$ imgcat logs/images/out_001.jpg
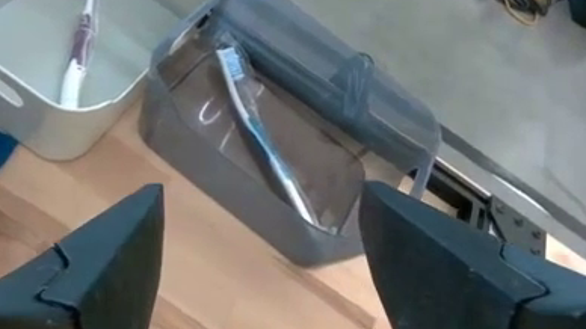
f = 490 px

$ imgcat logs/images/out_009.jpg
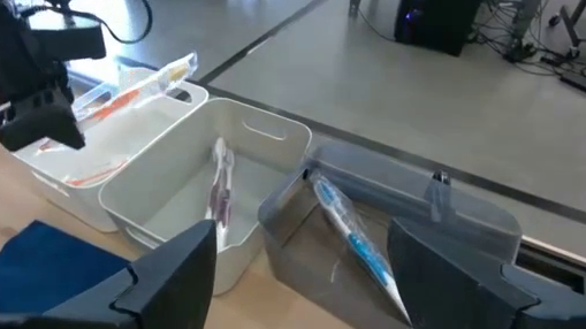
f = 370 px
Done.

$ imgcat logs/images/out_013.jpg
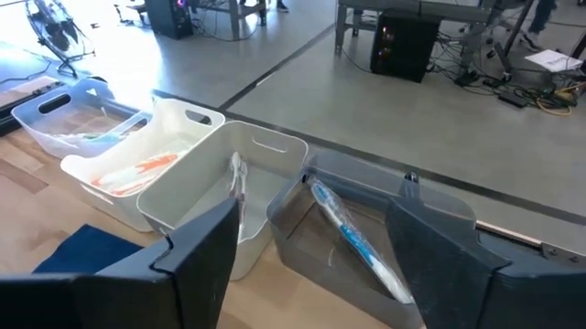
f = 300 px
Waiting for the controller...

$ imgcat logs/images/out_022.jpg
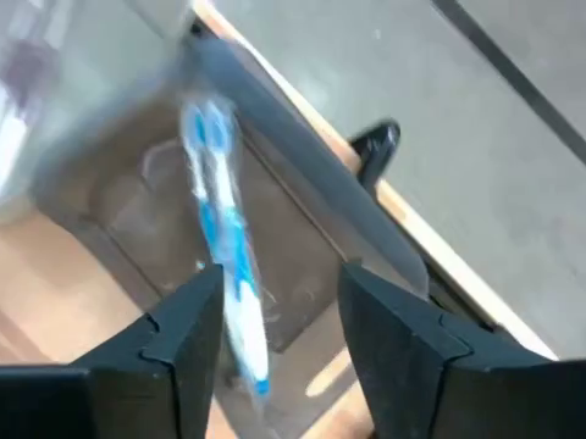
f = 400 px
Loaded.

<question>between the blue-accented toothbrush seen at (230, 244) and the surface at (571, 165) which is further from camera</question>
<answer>the surface at (571, 165)</answer>
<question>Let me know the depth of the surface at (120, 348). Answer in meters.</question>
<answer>approximately 0.060 m</answer>
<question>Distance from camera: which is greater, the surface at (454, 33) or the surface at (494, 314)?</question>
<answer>the surface at (454, 33)</answer>
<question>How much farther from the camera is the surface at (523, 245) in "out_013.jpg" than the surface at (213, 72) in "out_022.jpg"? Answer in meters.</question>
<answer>0.134 m</answer>
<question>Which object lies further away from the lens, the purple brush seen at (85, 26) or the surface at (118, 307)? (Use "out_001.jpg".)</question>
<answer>the purple brush seen at (85, 26)</answer>
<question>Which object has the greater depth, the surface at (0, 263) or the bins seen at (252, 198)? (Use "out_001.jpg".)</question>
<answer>the bins seen at (252, 198)</answer>
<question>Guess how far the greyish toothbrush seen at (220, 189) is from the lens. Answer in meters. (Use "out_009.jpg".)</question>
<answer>approximately 0.417 m</answer>
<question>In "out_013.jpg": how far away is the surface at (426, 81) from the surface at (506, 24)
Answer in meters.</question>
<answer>approximately 0.912 m</answer>
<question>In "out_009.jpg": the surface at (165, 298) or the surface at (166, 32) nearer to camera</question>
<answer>the surface at (165, 298)</answer>
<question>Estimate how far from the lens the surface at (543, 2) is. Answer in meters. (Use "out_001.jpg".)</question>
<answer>approximately 2.802 m</answer>
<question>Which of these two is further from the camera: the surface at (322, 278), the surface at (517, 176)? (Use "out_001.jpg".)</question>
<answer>the surface at (517, 176)</answer>
